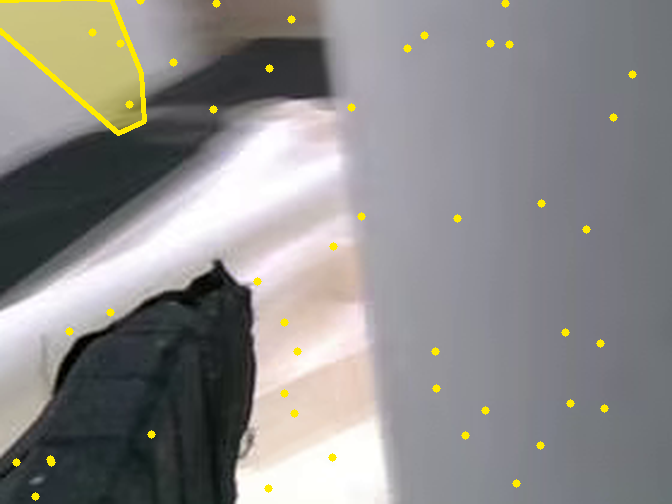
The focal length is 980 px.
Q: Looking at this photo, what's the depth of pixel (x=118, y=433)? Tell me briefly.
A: Roughly 7.4 centimetres from the viewpoint.
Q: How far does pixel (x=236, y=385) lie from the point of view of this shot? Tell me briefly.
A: 9.8 centimetres, roughly.
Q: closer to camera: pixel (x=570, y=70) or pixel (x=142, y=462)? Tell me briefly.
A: Pixel (x=570, y=70) is in front.
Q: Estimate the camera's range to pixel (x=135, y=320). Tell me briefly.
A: It's 9.4 centimetres away.
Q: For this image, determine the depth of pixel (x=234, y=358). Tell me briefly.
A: The depth is 9.7 centimetres.
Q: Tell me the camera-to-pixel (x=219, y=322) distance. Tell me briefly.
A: Depth: 9.5 centimetres.
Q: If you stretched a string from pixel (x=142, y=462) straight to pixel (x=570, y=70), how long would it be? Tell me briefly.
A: Looks like 4.7 centimetres.
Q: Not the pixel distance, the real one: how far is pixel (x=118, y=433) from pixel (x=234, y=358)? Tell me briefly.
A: Estimated: 2.5 centimetres.
